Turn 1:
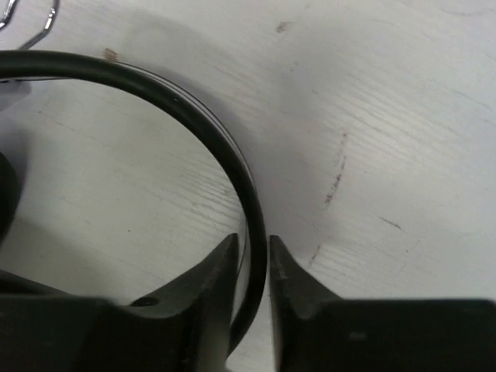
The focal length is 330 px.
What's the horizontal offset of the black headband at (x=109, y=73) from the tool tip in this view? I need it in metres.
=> left: 0.052 m
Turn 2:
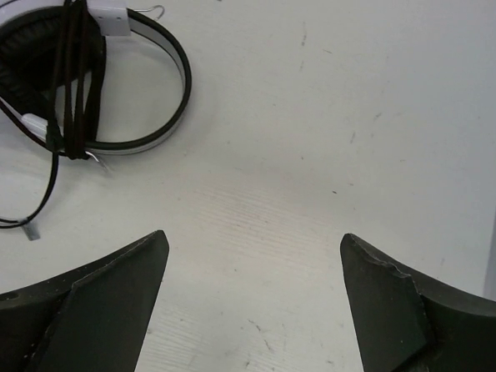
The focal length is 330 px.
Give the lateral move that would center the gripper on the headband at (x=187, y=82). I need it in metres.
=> left: 0.074 m
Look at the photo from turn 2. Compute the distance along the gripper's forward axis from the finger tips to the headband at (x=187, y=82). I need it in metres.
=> about 0.218 m
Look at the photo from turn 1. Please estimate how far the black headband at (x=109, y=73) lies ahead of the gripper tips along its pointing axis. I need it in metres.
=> about 0.032 m
